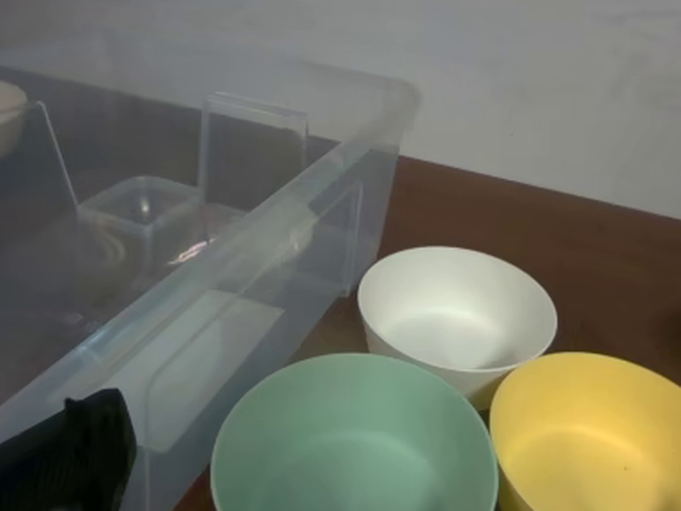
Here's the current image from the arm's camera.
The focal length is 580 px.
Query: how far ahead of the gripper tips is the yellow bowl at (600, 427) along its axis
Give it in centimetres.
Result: 17.0cm
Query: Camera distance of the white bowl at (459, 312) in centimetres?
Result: 40.4cm
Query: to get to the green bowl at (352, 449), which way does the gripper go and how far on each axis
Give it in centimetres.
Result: Left by 3.0cm, then down by 16.3cm, then forward by 14.4cm
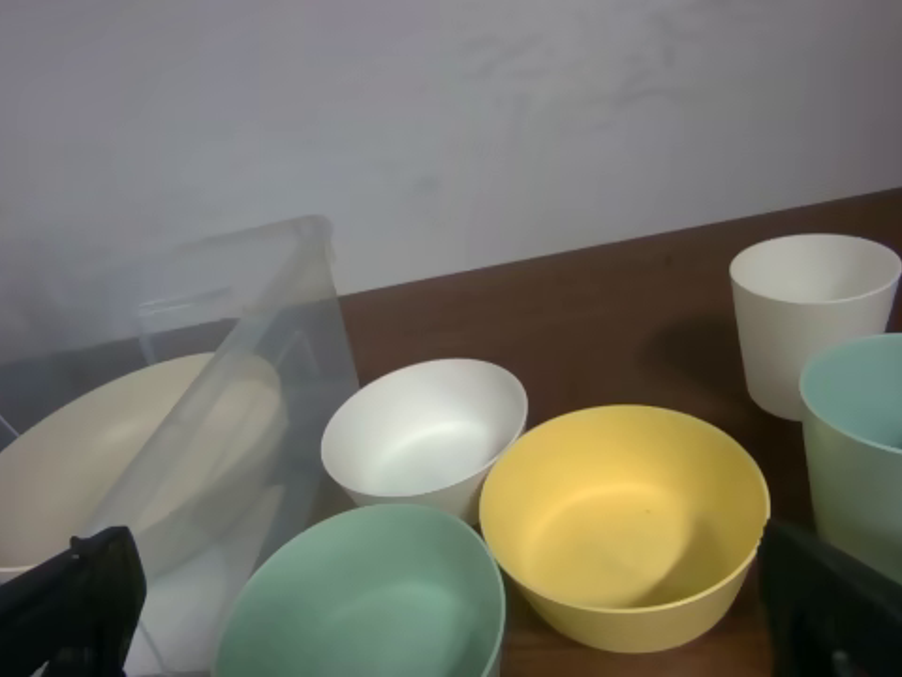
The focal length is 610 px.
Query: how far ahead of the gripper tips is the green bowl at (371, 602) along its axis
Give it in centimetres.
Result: 14.4cm
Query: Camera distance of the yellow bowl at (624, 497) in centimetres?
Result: 31.6cm
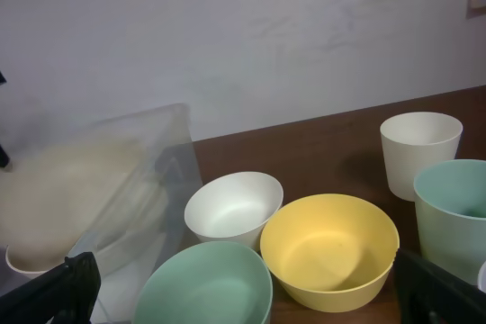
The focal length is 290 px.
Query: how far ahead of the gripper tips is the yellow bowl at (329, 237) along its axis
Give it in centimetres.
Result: 18.3cm
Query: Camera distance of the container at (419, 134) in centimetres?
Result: 34.4cm
